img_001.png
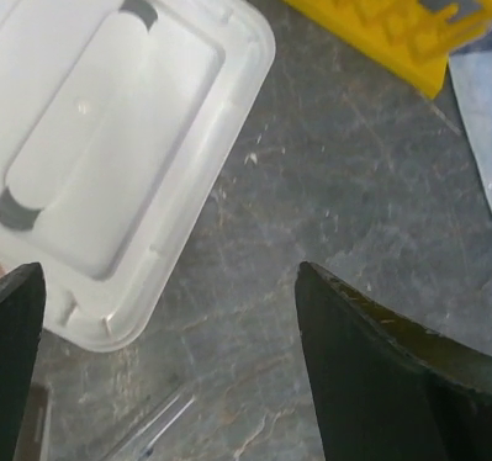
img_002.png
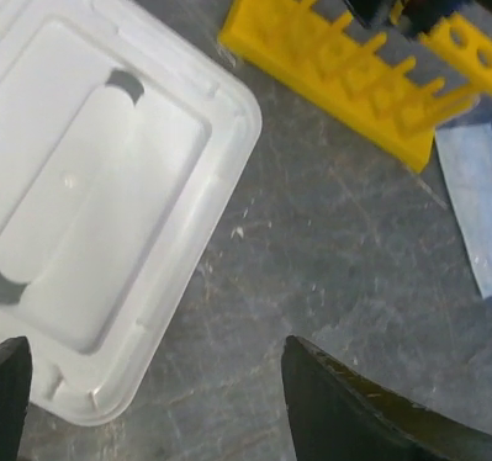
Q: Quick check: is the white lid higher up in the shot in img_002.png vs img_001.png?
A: no
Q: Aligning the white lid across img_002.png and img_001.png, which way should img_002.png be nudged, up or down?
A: up
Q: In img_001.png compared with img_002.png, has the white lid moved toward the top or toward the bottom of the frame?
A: toward the top
